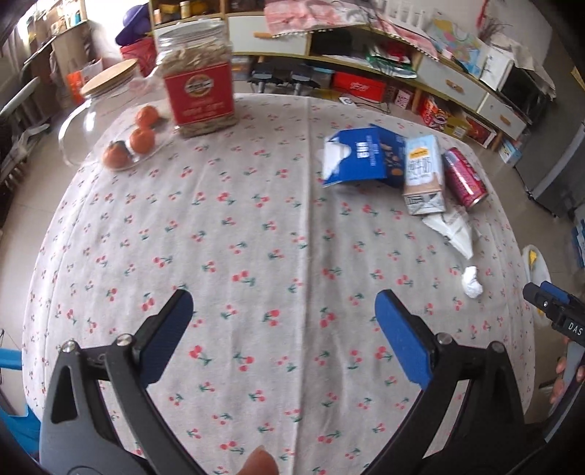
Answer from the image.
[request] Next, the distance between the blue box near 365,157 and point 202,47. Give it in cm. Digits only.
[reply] 22.4
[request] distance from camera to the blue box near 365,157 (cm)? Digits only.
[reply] 21.6
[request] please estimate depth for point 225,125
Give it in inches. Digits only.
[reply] 10.8
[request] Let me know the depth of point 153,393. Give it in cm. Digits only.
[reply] 12.6
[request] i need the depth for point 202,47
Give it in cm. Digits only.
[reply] 18.0
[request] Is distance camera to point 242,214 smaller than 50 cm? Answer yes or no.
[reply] yes
